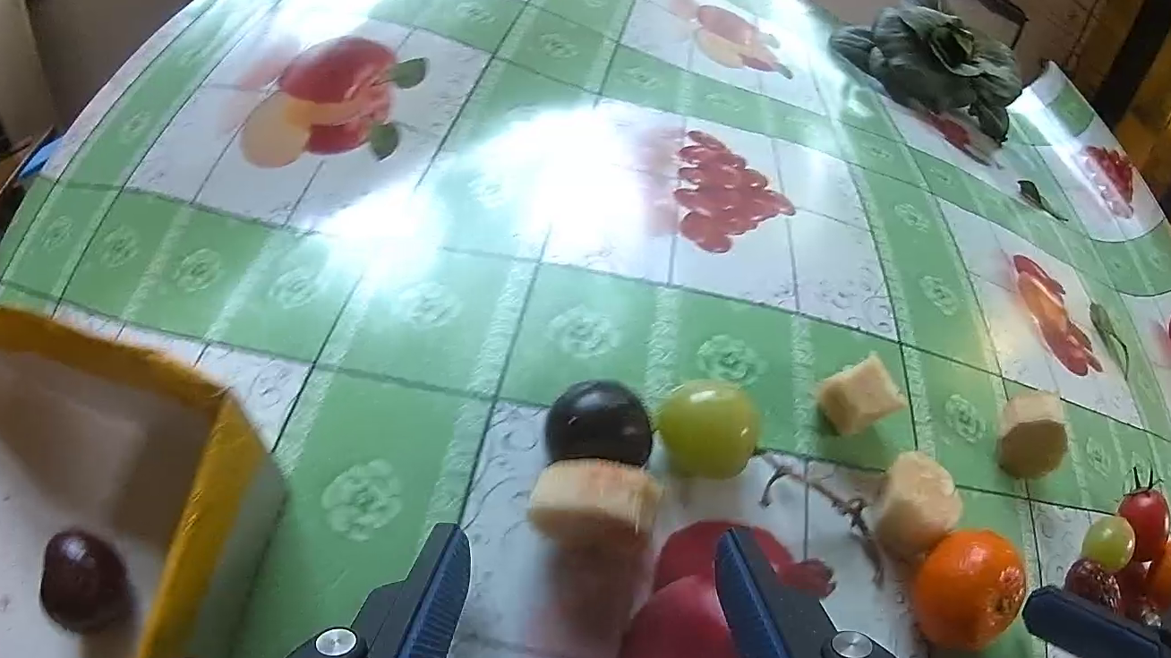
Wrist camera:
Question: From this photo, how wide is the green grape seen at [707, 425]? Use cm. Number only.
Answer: 2.8

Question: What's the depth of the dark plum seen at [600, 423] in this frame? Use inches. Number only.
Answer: 5.4

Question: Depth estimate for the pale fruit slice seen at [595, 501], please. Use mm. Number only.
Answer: 121

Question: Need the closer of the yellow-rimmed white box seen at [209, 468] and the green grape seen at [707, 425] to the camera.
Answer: yellow-rimmed white box

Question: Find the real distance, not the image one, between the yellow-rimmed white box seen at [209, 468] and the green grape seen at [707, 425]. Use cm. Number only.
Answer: 11.9

